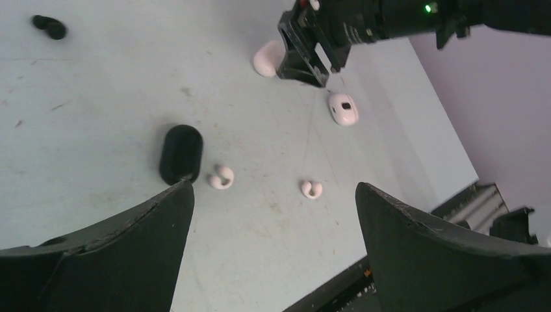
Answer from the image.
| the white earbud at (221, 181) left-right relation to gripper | left |
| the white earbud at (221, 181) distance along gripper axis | 9 centimeters |
